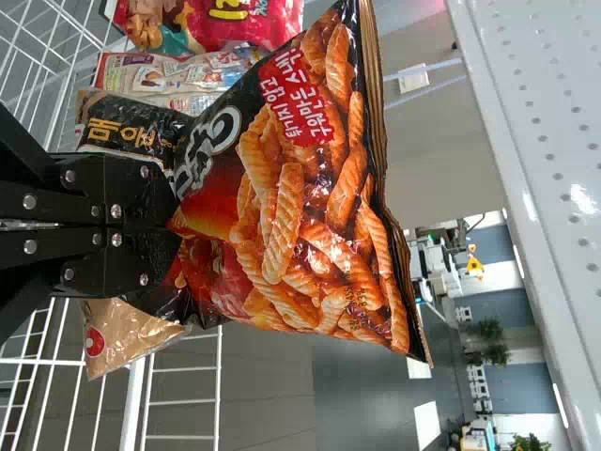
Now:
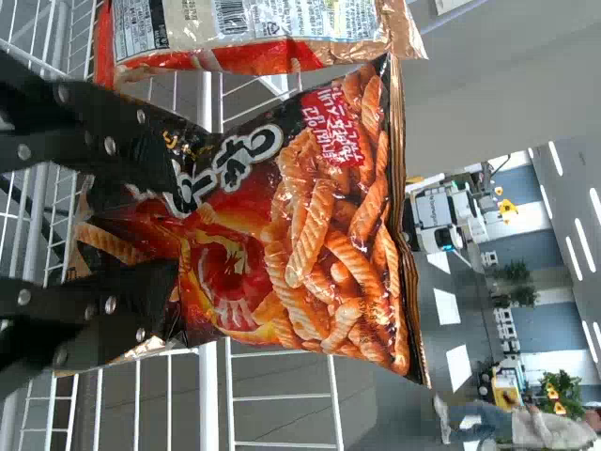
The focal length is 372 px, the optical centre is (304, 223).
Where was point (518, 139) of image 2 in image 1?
[474, 204]
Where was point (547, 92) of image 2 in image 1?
[494, 166]
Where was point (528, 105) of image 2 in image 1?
[479, 176]
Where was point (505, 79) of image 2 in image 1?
[457, 153]
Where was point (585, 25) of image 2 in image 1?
hidden
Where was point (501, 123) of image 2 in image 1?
[458, 189]
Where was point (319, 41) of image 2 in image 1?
hidden
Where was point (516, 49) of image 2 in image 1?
[465, 129]
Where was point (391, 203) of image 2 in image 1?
moved
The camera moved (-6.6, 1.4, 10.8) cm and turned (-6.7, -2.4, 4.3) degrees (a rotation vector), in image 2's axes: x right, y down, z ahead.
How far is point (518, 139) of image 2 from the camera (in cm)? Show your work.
Match in image 1: (474, 204)
Lens distortion: small
Without the rotation = (474, 204) rotated by (6.7, 2.4, -4.3) degrees = (492, 145)
Disparity in x = 492 - 518 = -26 px
Pixels from centre = 492 - 304 = 188 px
Depth = (focal length * move right - pixels from centre * move ahead) / disparity = (372 * (-6.6) - 188 * 10.8) / (-26) = (-2455.2 - 2030.4) / (-26) = -4485.6 / (-26) = 172.5 cm
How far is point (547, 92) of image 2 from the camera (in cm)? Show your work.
Match in image 1: (494, 166)
Lens distortion: small
Without the rotation = (494, 166) rotated by (6.7, 2.4, -4.3) degrees = (513, 103)
Disparity in x = 513 - 547 = -34 px
Pixels from centre = 513 - 304 = 209 px
Depth = (focal length * move right - pixels from centre * move ahead) / disparity = (372 * (-6.6) - 209 * 10.8) / (-34) = (-2455.2 - 2257.2) / (-34) = -4712.4 / (-34) = 138.6 cm
